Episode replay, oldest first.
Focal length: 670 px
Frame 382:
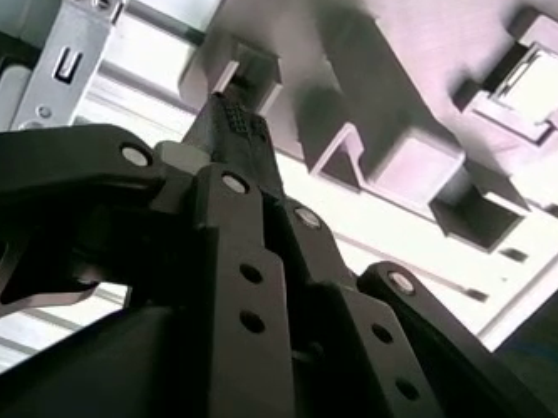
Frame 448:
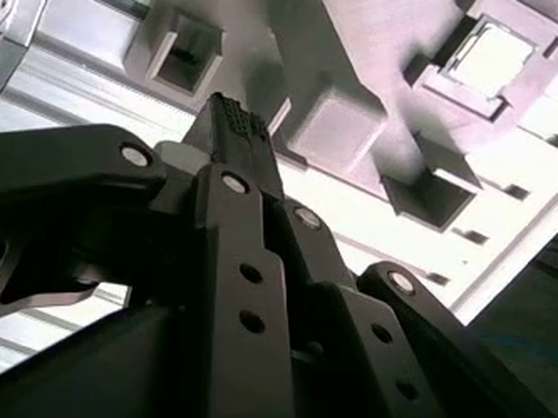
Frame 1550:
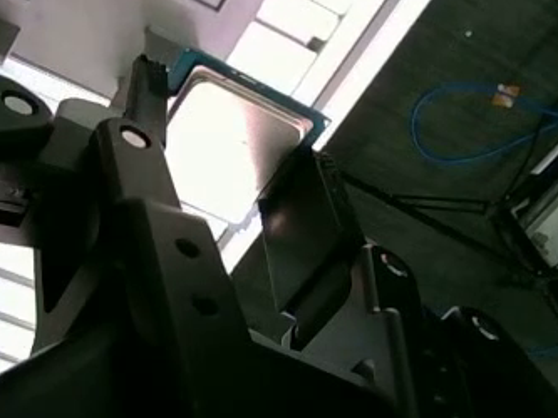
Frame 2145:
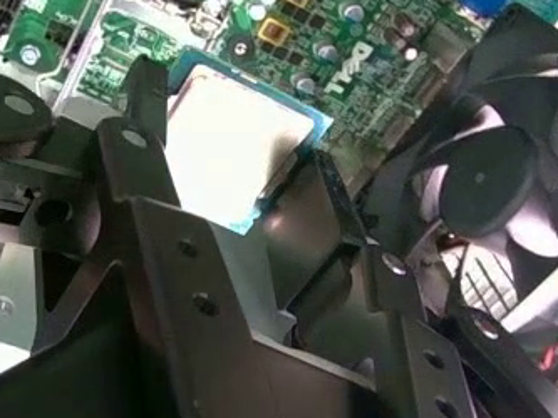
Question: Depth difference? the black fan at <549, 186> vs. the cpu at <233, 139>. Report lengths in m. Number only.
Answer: 0.050

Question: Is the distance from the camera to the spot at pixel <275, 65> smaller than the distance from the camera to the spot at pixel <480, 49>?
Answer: No.

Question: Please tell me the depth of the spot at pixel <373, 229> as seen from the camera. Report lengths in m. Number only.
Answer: 0.255

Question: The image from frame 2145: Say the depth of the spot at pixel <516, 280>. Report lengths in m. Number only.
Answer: 0.193

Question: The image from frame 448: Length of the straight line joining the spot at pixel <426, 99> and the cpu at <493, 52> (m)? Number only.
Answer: 0.044

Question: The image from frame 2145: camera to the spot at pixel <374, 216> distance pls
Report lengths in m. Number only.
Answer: 0.256

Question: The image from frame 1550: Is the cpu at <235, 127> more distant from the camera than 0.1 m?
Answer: Yes.

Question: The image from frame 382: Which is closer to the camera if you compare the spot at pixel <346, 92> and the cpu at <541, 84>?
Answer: spot at pixel <346, 92>

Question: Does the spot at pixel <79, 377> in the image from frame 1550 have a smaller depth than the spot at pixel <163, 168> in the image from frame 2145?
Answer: Yes.

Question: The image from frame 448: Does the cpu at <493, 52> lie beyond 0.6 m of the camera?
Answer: No.

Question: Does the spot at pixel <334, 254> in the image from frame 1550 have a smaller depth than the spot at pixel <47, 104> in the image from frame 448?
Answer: Yes.

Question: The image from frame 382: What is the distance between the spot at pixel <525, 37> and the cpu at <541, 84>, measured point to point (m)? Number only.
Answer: 0.030

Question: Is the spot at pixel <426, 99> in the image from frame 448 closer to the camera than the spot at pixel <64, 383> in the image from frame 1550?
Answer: No.

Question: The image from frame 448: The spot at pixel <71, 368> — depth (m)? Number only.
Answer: 0.073

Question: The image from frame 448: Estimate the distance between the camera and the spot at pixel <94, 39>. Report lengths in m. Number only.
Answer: 0.358

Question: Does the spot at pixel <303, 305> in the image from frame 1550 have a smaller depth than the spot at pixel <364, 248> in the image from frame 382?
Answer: Yes.

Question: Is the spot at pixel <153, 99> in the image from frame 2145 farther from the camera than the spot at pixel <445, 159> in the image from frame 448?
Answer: No.

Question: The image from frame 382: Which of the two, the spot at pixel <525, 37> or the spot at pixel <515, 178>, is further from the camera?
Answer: spot at pixel <515, 178>

